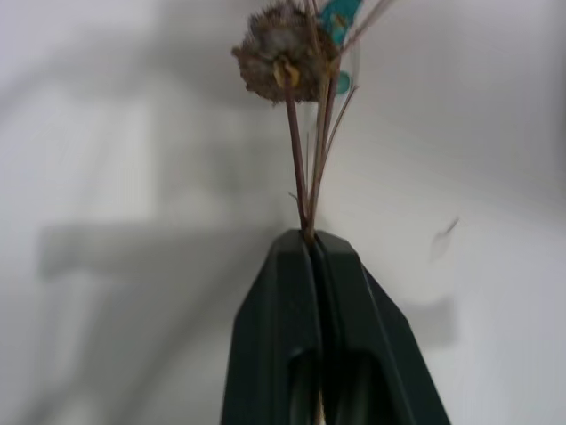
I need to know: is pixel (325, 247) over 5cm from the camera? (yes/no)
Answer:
Yes
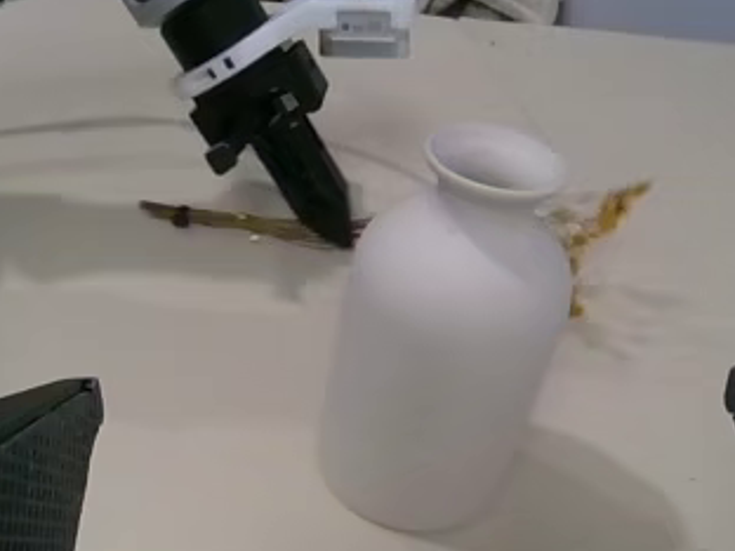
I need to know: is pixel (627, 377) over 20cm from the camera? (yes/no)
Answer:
Yes
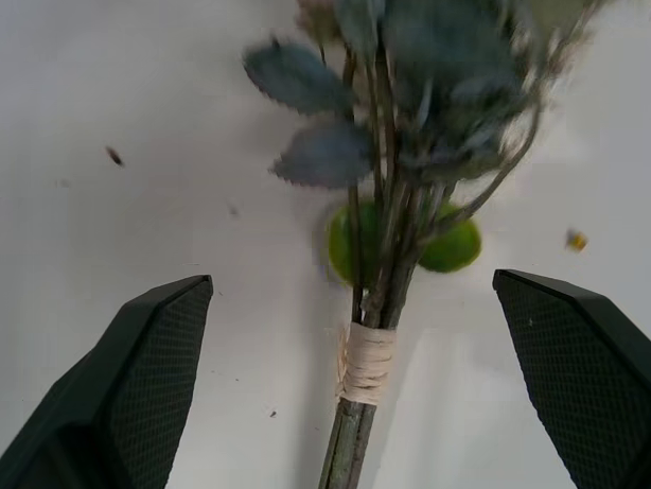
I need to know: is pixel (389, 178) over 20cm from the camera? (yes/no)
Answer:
No
